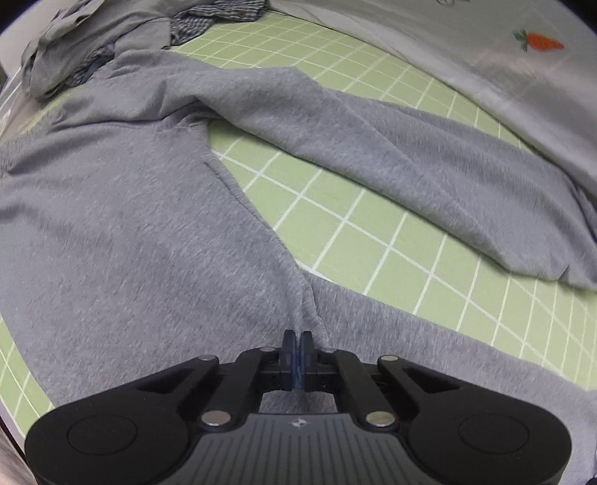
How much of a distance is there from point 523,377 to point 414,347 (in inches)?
4.69

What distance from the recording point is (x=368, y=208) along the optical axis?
20.7 cm

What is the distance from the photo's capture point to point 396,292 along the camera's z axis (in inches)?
7.36

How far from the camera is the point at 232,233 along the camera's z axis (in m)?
0.189

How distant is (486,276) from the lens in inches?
7.76

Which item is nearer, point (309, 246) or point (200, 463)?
point (200, 463)

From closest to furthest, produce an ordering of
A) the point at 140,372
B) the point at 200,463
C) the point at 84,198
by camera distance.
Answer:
the point at 200,463 → the point at 140,372 → the point at 84,198

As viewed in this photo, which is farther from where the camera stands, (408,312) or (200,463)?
(408,312)

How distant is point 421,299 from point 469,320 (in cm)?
4.7

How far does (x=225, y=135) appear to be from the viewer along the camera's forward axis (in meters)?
0.223

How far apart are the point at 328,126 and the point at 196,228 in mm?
140

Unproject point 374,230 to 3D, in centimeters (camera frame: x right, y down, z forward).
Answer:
(5.7, -3.1, 20.2)

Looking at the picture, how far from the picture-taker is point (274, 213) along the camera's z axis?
20.0cm

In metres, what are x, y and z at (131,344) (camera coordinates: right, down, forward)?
(-0.114, 0.050, 0.161)

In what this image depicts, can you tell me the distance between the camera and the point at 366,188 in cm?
21.4

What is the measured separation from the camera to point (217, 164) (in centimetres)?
20.3

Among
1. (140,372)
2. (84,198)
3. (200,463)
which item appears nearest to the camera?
(200,463)

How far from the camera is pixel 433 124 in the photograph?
242mm

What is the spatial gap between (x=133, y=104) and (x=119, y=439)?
11.82 inches

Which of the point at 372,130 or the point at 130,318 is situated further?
the point at 372,130

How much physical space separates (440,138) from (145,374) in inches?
12.86

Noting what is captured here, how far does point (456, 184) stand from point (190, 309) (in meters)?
0.249

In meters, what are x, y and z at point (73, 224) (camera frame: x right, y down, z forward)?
(-0.201, -0.043, 0.186)
